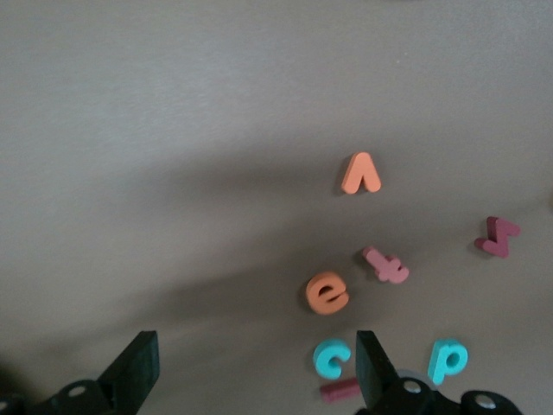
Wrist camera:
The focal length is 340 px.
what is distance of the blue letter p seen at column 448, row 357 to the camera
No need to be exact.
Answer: In this image, the depth of the blue letter p seen at column 448, row 357 is roughly 25 cm.
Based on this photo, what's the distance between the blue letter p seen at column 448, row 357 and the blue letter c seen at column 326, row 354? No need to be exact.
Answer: From the blue letter p seen at column 448, row 357 to the blue letter c seen at column 326, row 354 it is 10 cm.
